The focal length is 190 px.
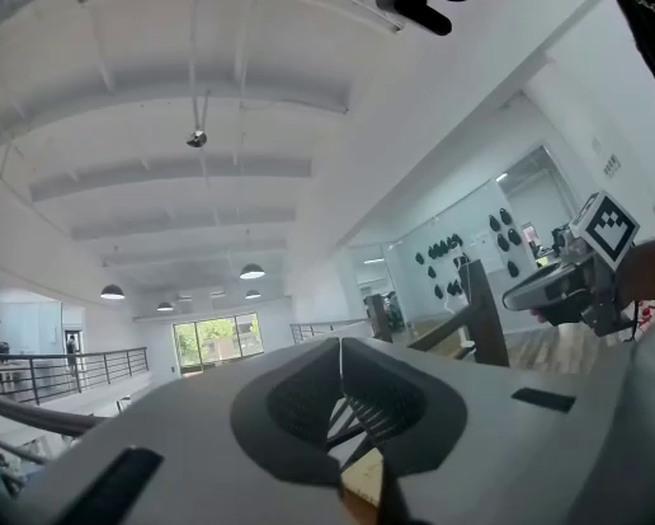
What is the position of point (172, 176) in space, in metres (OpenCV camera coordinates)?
(-2.399, -1.263, 2.317)

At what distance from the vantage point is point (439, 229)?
311.4cm

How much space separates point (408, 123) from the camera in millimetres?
1297

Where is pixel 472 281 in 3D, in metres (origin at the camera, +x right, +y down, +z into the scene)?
(0.983, 0.147, 1.110)

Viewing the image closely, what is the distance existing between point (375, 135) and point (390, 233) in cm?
260.6

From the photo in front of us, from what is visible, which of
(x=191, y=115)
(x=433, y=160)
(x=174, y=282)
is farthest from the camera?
(x=174, y=282)

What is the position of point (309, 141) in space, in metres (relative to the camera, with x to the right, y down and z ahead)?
(-0.300, -1.843, 2.604)

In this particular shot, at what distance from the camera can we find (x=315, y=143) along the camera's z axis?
265.3cm

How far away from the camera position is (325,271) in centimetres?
390.6

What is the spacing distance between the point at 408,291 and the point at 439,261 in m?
0.988

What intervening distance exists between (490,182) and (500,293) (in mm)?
1688

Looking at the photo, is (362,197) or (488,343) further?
(362,197)

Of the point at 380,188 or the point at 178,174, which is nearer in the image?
the point at 380,188

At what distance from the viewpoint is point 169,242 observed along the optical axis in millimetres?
3857

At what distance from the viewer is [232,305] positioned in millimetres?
5767

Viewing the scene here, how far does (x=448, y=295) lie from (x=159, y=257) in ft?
21.733

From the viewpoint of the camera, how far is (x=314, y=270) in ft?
14.430

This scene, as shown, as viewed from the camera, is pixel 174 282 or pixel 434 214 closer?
pixel 434 214

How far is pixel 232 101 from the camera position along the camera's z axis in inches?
59.68

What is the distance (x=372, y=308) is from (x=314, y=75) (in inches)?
110.99

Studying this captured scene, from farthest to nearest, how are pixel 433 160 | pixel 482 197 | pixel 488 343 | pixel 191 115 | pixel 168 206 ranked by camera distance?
pixel 168 206 > pixel 482 197 > pixel 191 115 > pixel 433 160 > pixel 488 343

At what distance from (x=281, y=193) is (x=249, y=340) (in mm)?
4817

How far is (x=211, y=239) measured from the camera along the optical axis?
435.1 centimetres
